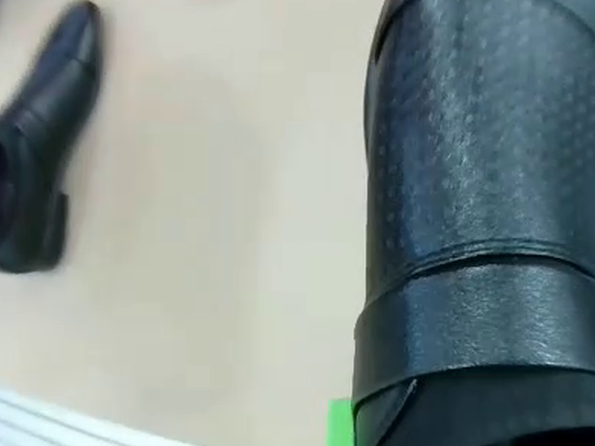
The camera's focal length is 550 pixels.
the shoe seen at (x=500, y=208) vs the surface at (x=219, y=364) closest ... The shoe seen at (x=500, y=208)
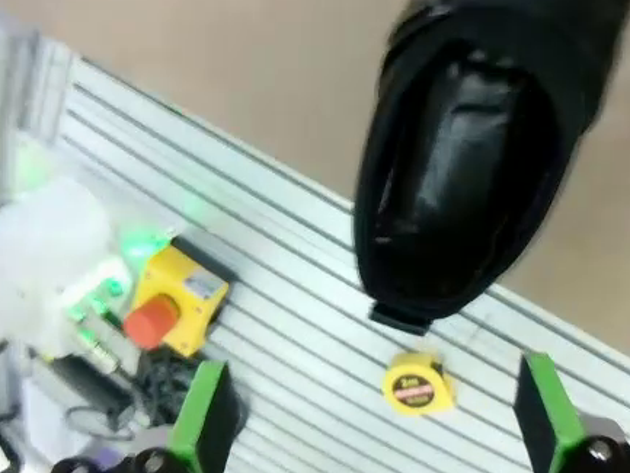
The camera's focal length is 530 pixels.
the tape measure seen at (x=416, y=382) vs the surface at (x=540, y=47) closest ... The surface at (x=540, y=47)
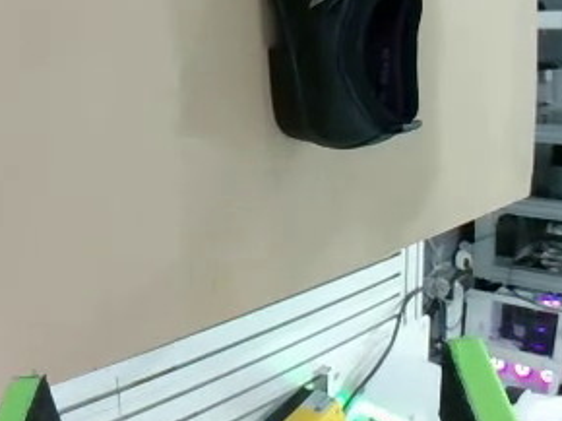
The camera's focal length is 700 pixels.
the surface at (x=202, y=6) vs the surface at (x=49, y=167) closest ... The surface at (x=49, y=167)
